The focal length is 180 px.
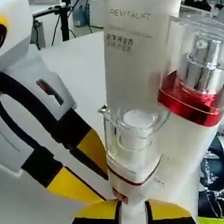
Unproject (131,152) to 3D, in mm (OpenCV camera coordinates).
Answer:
(10, 21, 90)

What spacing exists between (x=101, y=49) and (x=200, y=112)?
45.8 centimetres

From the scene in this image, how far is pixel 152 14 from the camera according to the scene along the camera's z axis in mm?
84

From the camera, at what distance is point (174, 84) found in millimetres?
91

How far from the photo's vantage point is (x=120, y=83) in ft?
0.40

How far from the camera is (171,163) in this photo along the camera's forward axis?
11.1 centimetres

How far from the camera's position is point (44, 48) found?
543 mm

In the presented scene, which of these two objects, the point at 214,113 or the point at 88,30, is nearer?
the point at 214,113

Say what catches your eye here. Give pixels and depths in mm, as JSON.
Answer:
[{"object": "white REVITALIFT tube", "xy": [136, 20], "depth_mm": 93}, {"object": "red collar", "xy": [192, 92], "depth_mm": 82}]

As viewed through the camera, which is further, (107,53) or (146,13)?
(107,53)

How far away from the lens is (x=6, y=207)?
0.16 metres

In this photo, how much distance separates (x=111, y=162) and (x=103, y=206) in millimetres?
28

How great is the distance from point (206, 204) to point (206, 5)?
2.57 meters

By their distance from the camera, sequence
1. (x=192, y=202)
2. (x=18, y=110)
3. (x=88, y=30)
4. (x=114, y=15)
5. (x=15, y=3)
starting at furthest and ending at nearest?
(x=88, y=30), (x=192, y=202), (x=18, y=110), (x=114, y=15), (x=15, y=3)

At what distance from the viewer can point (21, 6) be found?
78mm

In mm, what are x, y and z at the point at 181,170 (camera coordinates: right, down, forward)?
(47, 40, 111)

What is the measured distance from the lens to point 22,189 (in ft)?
0.58

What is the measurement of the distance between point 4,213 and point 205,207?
0.726ft
